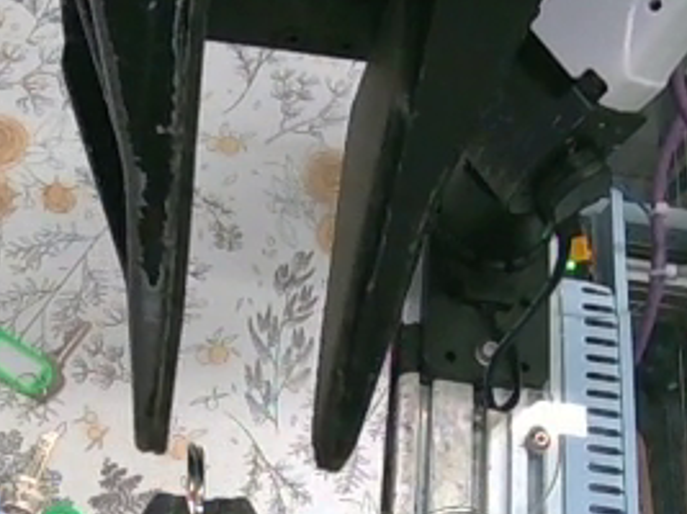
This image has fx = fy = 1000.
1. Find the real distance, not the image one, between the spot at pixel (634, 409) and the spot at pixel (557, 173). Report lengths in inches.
6.0
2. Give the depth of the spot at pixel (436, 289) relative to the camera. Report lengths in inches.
22.5
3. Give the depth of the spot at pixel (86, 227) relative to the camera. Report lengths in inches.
22.2
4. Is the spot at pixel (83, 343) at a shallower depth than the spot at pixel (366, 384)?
no
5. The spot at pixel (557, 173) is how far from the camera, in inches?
19.5
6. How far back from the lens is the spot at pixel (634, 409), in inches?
22.2
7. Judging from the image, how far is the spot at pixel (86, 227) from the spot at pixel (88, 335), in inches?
2.7
